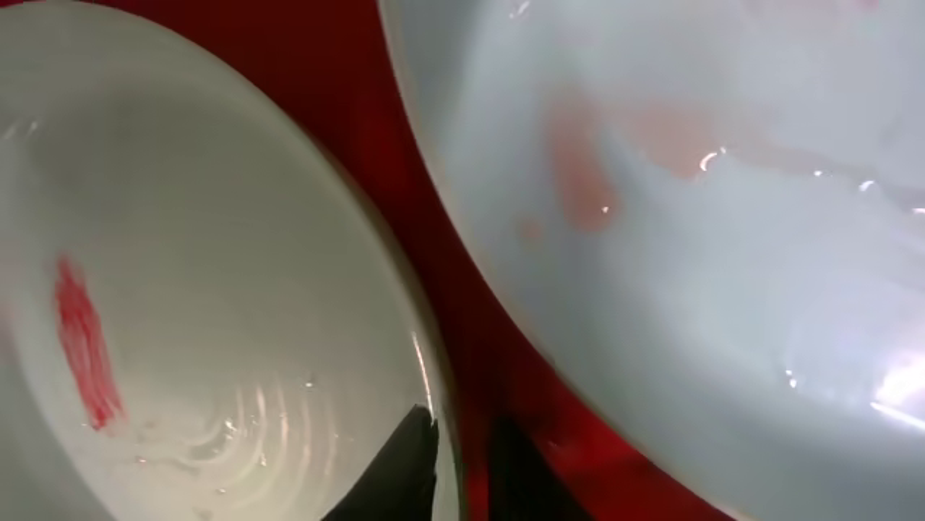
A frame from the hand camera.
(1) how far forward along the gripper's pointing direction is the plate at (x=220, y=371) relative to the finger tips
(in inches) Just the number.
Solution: 1.6
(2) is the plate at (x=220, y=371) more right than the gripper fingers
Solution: no
